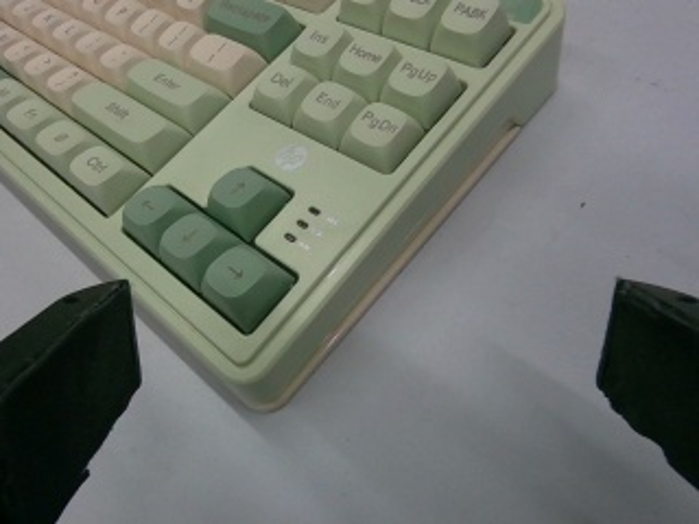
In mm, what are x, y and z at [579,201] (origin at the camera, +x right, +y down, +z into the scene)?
(69, -18, 147)

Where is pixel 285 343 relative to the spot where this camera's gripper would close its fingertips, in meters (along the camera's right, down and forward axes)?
(-0.018, 0.013, 0.001)

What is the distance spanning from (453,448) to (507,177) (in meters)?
0.086

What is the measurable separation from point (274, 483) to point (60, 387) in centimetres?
6.7

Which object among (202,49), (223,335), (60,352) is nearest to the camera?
(60,352)

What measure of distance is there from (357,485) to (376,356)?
0.107 ft

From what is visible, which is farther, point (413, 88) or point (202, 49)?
point (202, 49)

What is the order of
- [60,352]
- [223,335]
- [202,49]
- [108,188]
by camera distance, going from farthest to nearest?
1. [202,49]
2. [108,188]
3. [223,335]
4. [60,352]

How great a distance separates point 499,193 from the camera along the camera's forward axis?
0.502 feet

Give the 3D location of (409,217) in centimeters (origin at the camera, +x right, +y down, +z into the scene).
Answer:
(1.6, -1.2, 13.2)

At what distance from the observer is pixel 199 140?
0.486 feet

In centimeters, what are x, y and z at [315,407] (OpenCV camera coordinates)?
(-0.9, 3.8, 12.5)

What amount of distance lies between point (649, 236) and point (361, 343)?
0.087m

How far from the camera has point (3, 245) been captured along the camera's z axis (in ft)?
0.555

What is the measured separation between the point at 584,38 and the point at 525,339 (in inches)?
5.06

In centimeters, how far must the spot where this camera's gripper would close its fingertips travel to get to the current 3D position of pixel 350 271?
0.9

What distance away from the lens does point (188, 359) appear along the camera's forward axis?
0.136 metres

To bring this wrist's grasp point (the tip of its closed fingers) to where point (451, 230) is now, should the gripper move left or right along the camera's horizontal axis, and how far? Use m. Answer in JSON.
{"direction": "right", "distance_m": 0.029}

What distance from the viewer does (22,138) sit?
0.161m

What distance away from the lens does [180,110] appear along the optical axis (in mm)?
150

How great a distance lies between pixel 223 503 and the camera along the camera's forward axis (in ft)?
0.378

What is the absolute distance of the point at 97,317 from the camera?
0.074m

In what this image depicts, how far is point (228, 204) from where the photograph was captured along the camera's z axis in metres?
0.127

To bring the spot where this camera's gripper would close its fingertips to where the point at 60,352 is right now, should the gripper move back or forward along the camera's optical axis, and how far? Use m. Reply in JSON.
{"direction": "back", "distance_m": 0.047}

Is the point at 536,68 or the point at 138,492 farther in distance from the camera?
the point at 536,68

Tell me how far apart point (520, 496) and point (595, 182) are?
95 millimetres

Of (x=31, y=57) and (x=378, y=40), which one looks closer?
(x=378, y=40)
